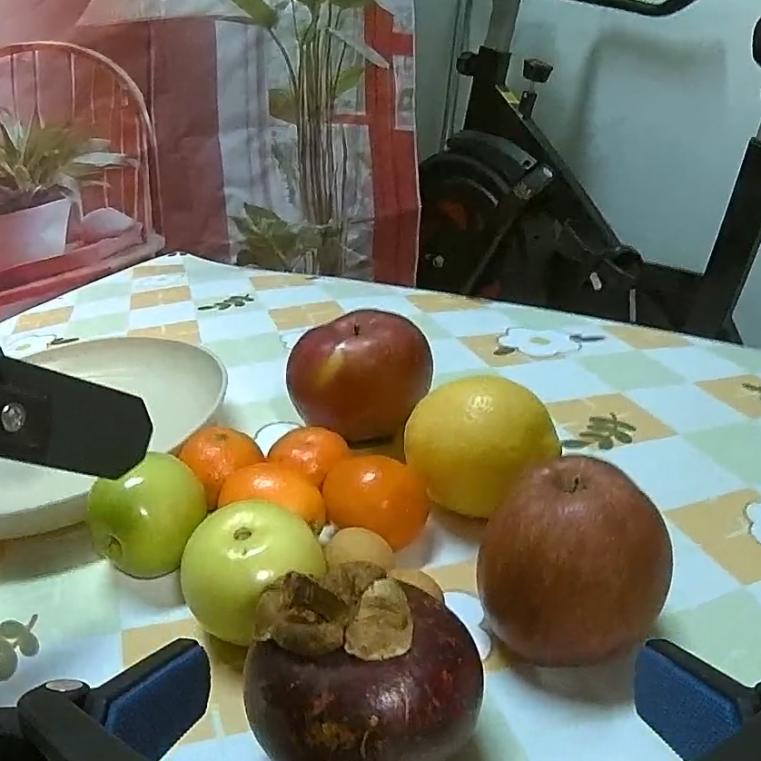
### Which way, left or right, is the wrong direction to pan the camera to centre the red apple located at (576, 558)?
left

### If you pan a magnifier downward starting at the photo's top edge, which of the red apple or the yellow lemon does it pass over first?
the yellow lemon

